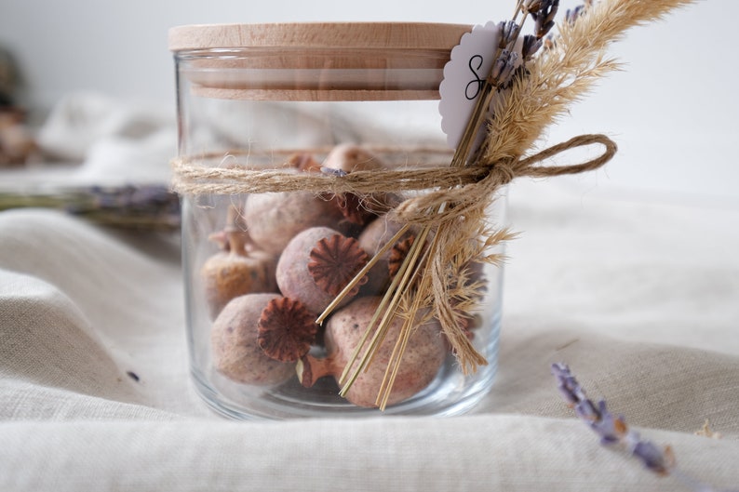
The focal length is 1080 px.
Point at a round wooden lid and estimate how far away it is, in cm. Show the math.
Pixel: (319, 36)
Opposite edges: (171, 36), (470, 28)
Apparent size = sqrt((470 - 171)**2 + (36 - 28)**2) = 299 px
Real size ~ 9.0 cm
Depth = focal length * real size / apparent size = 1080 * 9.0 / 299 = 32.5 cm
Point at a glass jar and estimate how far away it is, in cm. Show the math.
Pixel: (320, 232)
Opposite edges: (284, 26), (356, 414)
Apparent size = sqrt((356 - 284)**2 + (414 - 26)**2) = 395 px
Real size ~ 13.0 cm
Depth = focal length * real size / apparent size = 1080 * 13.0 / 395 = 35.5 cm
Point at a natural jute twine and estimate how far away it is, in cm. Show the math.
Pixel: (418, 209)
Opposite edges: (172, 183), (611, 157)
Apparent size = sqrt((611 - 172)**2 + (183 - 157)**2) = 440 px
Real size ~ 13.8 cm
Depth = focal length * real size / apparent size = 1080 * 13.8 / 440 = 33.9 cm
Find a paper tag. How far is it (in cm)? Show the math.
Pixel: (466, 79)
Opposite edges: (447, 143), (488, 22)
Apparent size = sqrt((488 - 447)**2 + (143 - 22)**2) = 128 px
Real size ~ 4.0 cm
Depth = focal length * real size / apparent size = 1080 * 4.0 / 128 = 33.8 cm
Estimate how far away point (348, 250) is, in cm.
34.3
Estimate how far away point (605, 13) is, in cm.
32.3
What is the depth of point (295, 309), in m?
0.346
